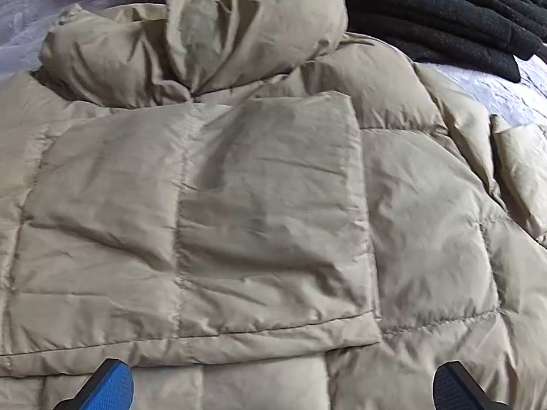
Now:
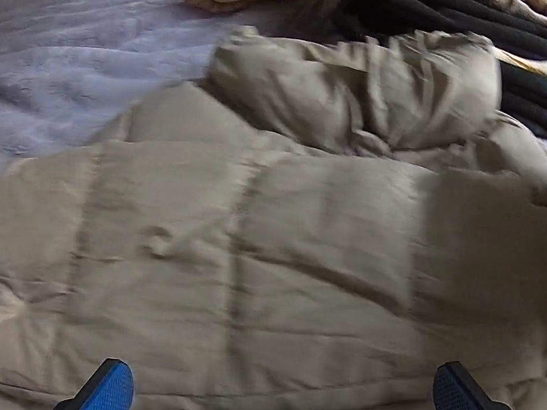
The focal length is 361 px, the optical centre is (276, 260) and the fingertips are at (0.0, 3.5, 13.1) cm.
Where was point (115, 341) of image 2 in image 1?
out of view
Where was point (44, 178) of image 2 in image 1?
out of view
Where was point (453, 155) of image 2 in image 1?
[272, 86]
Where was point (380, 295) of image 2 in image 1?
[139, 249]
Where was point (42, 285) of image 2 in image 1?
out of view
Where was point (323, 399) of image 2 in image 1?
[75, 358]
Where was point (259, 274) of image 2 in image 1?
[30, 240]
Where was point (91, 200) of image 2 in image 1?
out of view
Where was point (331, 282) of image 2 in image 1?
[93, 241]
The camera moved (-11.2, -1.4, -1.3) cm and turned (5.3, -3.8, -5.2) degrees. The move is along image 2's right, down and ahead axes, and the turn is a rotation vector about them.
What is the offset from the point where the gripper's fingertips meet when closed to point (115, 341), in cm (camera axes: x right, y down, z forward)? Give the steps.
Same point in image 1: out of view, so can't triangulate
Depth ≈ 17.3 cm
Right of the camera ≈ -8.4 cm
Down from the camera ≈ 4.3 cm
Offset = (right, down, depth) − fingertips = (-8.4, 4.3, 17.3) − (0.0, 3.5, 13.1) = (-8.4, 0.8, 4.2) cm
Between the fingers? no
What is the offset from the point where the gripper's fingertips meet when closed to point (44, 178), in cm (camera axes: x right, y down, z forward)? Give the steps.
Same point in image 1: out of view, so can't triangulate
Depth ≈ 20.5 cm
Right of the camera ≈ -15.9 cm
Down from the camera ≈ -5.6 cm
Offset = (right, down, depth) − fingertips = (-15.9, -5.6, 20.5) − (0.0, 3.5, 13.1) = (-15.9, -9.1, 7.4) cm
Between the fingers? no
